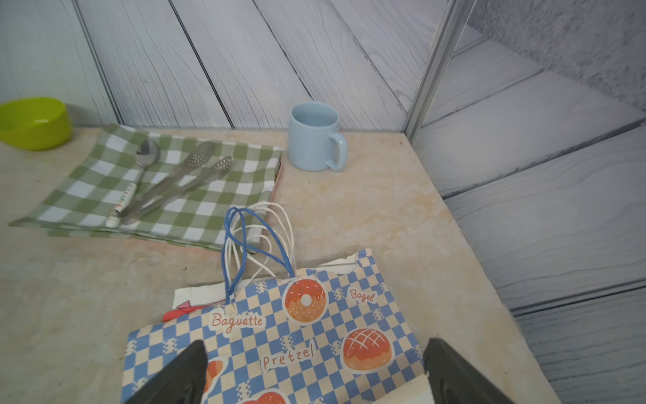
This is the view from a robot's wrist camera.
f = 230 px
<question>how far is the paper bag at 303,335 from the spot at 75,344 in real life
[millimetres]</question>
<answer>235 mm</answer>
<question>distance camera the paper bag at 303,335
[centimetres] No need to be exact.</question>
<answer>24 cm</answer>
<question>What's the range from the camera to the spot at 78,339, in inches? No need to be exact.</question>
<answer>9 in</answer>
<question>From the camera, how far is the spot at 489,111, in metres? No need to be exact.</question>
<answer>0.37 m</answer>
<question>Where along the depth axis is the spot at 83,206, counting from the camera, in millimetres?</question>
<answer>321 mm</answer>
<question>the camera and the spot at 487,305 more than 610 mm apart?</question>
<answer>no</answer>
